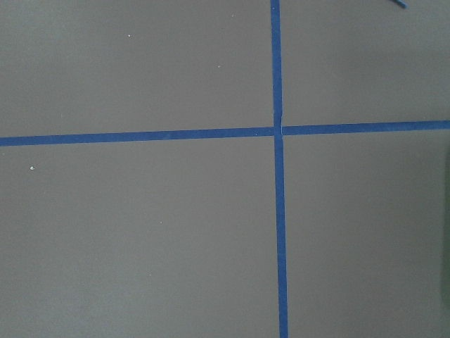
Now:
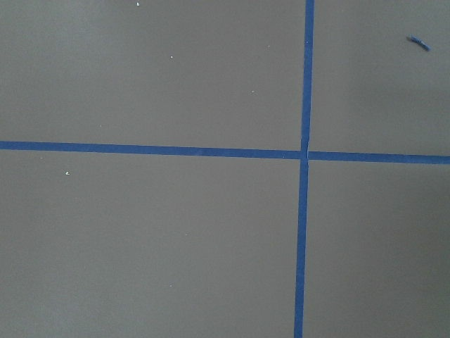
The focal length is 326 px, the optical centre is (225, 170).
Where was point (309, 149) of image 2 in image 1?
[283, 124]
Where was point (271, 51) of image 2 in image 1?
[235, 21]
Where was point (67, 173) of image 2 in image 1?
[31, 168]
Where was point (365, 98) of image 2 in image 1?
[340, 65]
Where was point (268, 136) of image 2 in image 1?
[238, 114]
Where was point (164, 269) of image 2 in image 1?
[142, 259]
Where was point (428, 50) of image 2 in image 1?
[405, 7]
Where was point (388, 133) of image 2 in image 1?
[365, 101]
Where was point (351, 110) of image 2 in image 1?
[325, 80]
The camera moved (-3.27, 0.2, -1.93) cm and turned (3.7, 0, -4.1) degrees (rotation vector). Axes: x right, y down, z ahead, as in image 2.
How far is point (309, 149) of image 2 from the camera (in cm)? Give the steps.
Match in image 1: (283, 124)
Lens distortion: small
Corrected for the turn = (283, 124) rotated by (-3.7, 0, 4.1) degrees = (285, 150)
Parallax in x = 285 - 309 = -24 px
Pixels from centre = 285 - 225 = 60 px
Depth = (focal length * move right - pixels from centre * move ahead) / parallax = (326 * (-3.27) - 60 * (-1.93)) / (-24) = (-1066.02 - (-115.8)) / (-24) = -950.22 / (-24) = 39.6 cm
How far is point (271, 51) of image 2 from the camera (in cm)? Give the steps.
Match in image 1: (235, 21)
Lens distortion: small
Corrected for the turn = (235, 21) rotated by (-3.7, 0, 4.1) degrees = (244, 47)
Parallax in x = 244 - 271 = -27 px
Pixels from centre = 244 - 225 = 19 px
Depth = (focal length * move right - pixels from centre * move ahead) / parallax = (326 * (-3.27) - 19 * (-1.93)) / (-27) = (-1066.02 - (-36.67)) / (-27) = -1029.35 / (-27) = 38.1 cm
